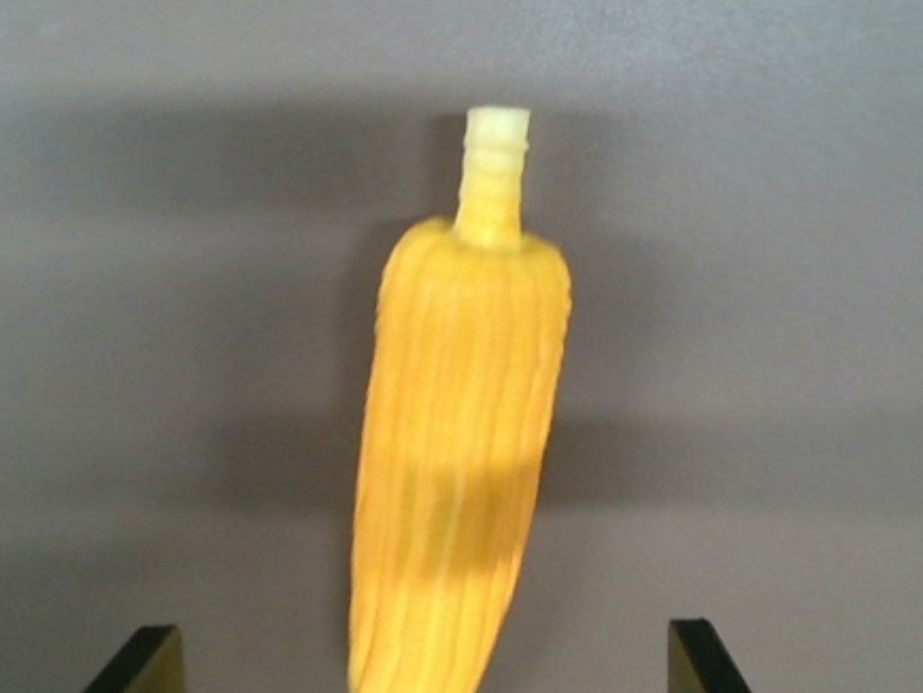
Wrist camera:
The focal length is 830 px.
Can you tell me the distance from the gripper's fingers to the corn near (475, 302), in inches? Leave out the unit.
2.9
